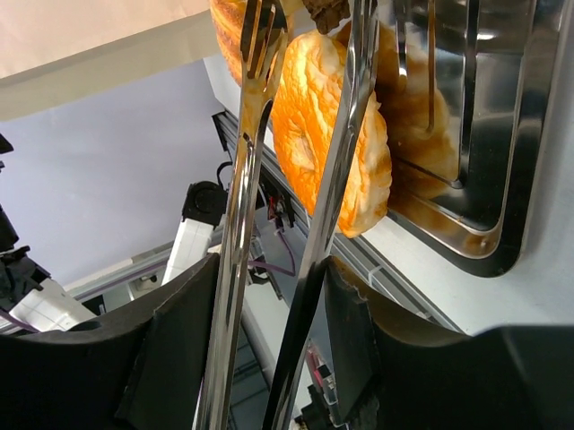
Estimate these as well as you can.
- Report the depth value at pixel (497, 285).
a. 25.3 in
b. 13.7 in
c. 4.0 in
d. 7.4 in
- d
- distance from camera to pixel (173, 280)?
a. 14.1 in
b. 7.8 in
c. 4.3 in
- c
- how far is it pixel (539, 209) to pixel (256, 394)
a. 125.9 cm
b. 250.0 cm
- b
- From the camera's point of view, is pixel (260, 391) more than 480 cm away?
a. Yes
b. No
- b
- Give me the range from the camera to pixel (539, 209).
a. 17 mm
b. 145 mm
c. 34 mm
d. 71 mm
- b
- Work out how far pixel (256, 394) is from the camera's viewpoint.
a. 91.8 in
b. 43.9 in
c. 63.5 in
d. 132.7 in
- a
